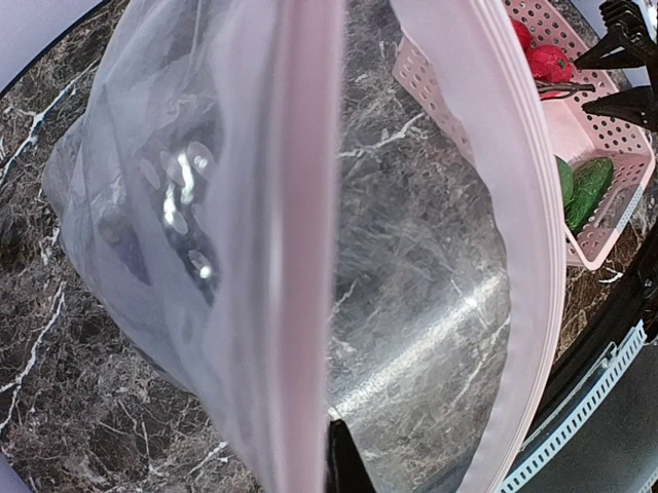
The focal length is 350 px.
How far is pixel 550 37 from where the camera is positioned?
1.005 ft

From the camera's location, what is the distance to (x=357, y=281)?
1.086ft

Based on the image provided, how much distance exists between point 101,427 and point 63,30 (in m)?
0.497

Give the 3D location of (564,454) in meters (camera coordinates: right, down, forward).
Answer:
(0.338, 0.285, 0.346)

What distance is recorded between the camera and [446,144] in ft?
1.129

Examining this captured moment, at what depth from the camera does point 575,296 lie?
35.3cm

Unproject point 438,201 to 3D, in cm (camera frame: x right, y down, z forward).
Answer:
(11.7, -4.6, 33.5)

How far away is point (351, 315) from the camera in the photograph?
1.089 feet

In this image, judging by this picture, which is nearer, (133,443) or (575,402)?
(133,443)

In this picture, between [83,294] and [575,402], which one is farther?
[575,402]

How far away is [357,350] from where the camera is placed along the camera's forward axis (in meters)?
0.332

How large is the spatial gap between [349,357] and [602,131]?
42.0cm

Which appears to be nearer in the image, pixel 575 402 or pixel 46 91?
pixel 46 91

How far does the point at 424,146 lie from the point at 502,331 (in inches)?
8.45

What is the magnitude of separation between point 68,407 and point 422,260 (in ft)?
1.386

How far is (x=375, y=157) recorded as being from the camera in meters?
0.337

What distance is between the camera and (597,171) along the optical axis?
32.2cm

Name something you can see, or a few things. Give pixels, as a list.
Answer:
- bag (206, 257)
